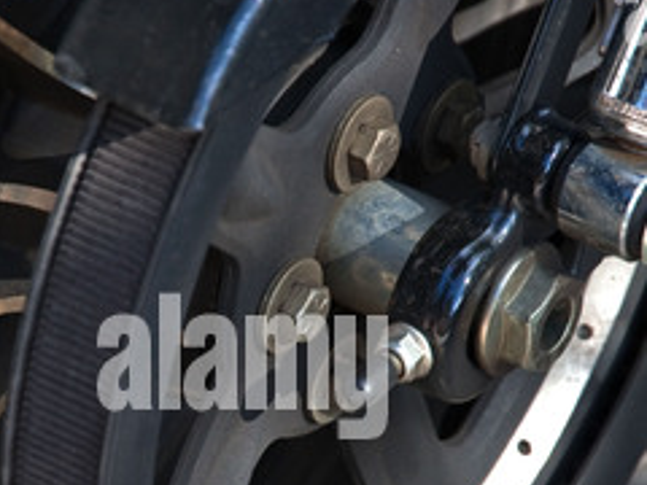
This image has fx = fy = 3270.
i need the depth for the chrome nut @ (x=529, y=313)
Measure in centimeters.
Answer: 95
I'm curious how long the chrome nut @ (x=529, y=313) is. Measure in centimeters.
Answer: 4
